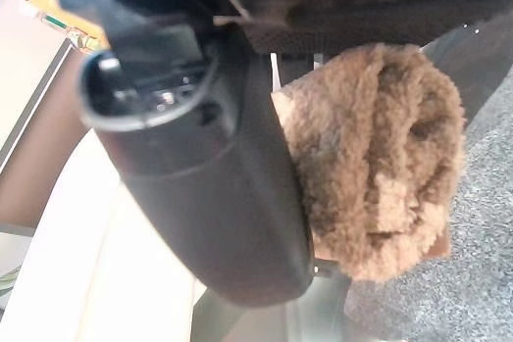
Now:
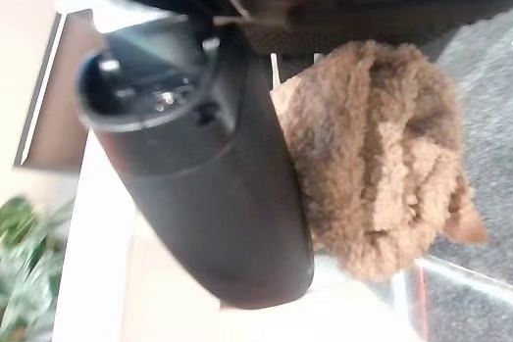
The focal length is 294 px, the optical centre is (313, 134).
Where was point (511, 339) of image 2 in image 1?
out of view
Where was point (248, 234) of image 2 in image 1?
on the gripper
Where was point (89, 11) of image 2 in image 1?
on the gripper
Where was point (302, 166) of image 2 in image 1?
moved
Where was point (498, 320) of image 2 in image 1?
out of view
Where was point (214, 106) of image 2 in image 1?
on the gripper
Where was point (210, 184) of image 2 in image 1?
on the gripper
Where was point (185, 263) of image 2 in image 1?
on the gripper
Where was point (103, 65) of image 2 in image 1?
on the gripper
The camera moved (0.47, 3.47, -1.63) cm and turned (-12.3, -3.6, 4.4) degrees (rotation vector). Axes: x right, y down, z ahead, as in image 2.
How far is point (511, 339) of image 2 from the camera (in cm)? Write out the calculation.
In image 1: out of view, so can't triangulate
Estimated depth ~ 36.1 cm
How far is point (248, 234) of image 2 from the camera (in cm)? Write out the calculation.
In image 1: it moves with the camera, so can't triangulate
Estimated depth ~ 7.5 cm
